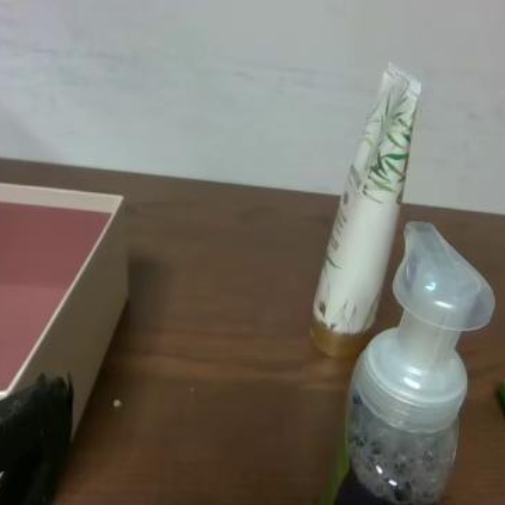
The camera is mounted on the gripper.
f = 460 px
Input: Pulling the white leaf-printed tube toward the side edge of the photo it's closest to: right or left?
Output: right
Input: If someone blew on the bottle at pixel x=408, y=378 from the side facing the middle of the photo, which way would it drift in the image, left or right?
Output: right
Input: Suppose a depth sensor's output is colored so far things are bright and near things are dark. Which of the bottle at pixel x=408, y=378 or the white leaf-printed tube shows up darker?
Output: the bottle
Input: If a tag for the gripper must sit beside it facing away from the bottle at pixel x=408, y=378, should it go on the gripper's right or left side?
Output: left
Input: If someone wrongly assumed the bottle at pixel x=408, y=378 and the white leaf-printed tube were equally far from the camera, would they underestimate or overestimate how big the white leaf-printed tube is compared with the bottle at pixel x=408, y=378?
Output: underestimate
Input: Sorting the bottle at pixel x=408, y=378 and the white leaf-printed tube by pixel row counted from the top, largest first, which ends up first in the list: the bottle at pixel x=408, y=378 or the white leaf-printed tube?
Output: the bottle
